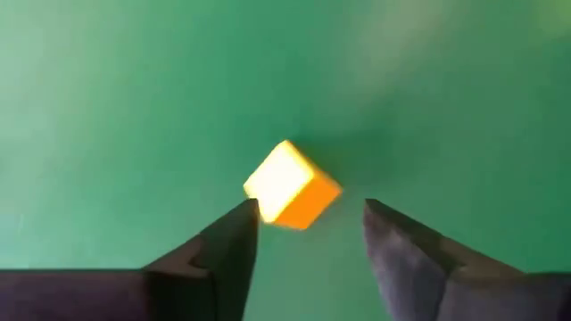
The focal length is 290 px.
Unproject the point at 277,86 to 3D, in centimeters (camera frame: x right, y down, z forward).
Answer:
(-0.5, -3.7, 13.9)

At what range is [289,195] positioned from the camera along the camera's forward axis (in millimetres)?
129

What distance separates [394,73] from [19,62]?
0.613ft

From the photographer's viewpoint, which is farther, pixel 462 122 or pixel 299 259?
pixel 299 259

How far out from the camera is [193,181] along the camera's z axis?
0.499 feet

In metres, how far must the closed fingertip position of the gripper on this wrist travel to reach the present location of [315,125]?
0.05

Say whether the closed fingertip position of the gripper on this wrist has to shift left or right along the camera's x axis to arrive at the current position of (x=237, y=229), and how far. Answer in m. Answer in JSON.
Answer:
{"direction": "left", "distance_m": 0.023}

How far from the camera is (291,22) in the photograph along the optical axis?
0.433ft

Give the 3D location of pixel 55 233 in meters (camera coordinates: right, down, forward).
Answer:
(-0.134, 0.040, 0.166)

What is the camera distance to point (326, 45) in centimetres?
13.3

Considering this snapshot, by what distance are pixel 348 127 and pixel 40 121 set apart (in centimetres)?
16.1

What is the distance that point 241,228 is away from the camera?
0.08 metres

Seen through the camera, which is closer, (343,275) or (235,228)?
(235,228)

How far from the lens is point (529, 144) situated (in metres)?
0.14

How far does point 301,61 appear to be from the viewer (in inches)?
5.33

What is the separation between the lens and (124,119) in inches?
5.82

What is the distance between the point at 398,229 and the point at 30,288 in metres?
0.08

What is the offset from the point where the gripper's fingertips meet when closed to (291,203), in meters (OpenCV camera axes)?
(-0.008, -0.001, 0.021)

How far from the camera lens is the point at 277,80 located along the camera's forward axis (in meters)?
0.14

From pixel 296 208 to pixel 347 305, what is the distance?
70 mm

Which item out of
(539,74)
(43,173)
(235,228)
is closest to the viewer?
(235,228)

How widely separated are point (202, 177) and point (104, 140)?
0.181 feet

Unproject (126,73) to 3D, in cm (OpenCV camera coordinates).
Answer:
(-8.0, -4.5, 14.3)

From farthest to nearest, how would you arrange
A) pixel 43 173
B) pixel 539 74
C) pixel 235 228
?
pixel 43 173, pixel 539 74, pixel 235 228

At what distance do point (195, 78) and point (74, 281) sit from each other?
0.12 metres

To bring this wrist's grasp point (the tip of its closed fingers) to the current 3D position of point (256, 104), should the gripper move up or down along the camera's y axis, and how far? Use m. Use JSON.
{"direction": "up", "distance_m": 0.048}
